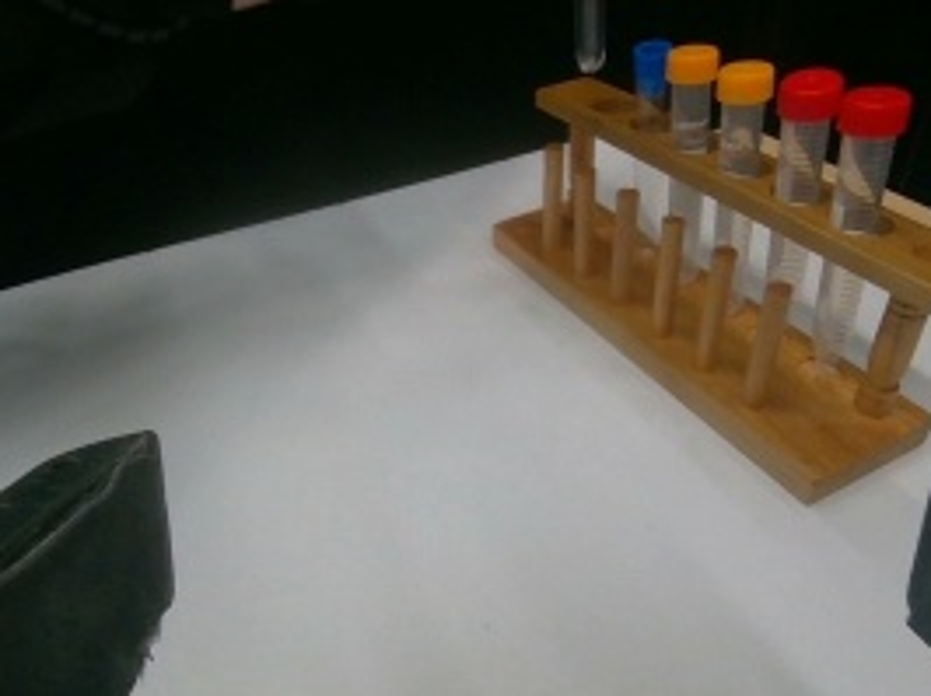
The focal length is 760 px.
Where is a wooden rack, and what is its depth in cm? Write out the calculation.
Pixel: (820, 421)
Edges: (672, 394), (772, 175)
Size in the image = √((772 - 672)² + (394 - 175)²) = 241 px
Physical size ≈ 10.0 cm
Distance from the camera = focal length × physical size / size in the image = 760 × 10.0 / 241 = 31.5 cm
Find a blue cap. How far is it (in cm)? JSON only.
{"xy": [649, 54], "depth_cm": 33.6}
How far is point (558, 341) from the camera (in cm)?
38.0
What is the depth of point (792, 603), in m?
0.26
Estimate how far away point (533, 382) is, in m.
0.36
